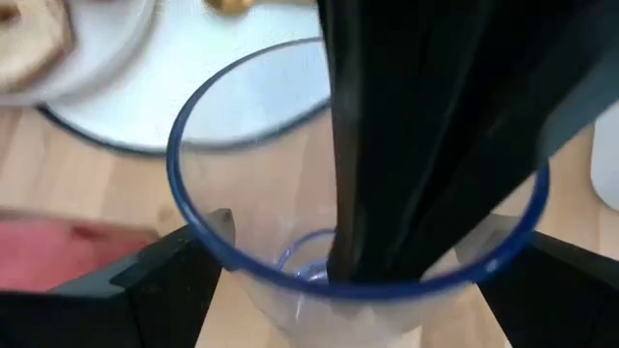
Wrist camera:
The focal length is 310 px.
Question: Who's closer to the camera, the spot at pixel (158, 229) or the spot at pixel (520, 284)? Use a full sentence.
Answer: Of the spot at pixel (520, 284) and the spot at pixel (158, 229), the one nearer the lens is the spot at pixel (520, 284).

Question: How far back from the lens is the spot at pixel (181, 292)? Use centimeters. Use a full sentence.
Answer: Looking through the camera, the spot at pixel (181, 292) is about 7.6 centimetres away.

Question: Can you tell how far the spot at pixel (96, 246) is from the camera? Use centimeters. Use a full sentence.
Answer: In this image, the depth of the spot at pixel (96, 246) is roughly 15.1 centimetres.

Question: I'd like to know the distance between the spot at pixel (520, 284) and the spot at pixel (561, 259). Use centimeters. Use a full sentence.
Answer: Taking depth into account, the spot at pixel (520, 284) and the spot at pixel (561, 259) are 1.4 centimetres apart.

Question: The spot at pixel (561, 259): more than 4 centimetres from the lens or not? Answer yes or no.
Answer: yes

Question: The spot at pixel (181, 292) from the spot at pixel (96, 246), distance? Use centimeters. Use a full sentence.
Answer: The real-world distance between the spot at pixel (181, 292) and the spot at pixel (96, 246) is approximately 10.4 centimetres.

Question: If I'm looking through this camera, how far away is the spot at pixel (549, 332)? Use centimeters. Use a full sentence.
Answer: The spot at pixel (549, 332) is at a depth of 6.8 centimetres.

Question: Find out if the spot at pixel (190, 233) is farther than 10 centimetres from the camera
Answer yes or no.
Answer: no

